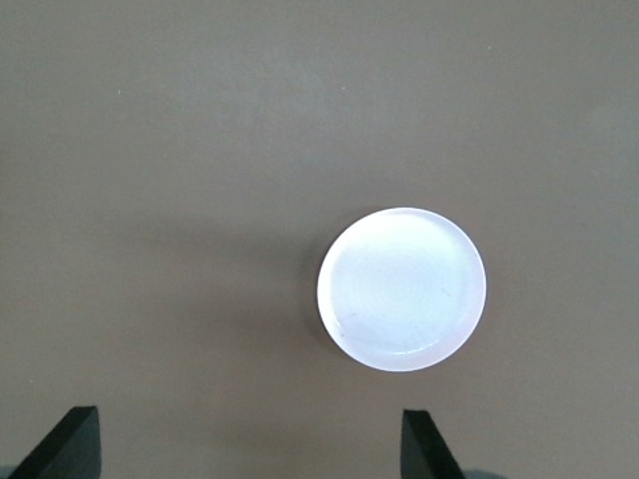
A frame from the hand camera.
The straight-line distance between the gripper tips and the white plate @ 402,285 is 435 mm.
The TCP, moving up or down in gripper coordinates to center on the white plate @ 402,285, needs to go 44 mm down.
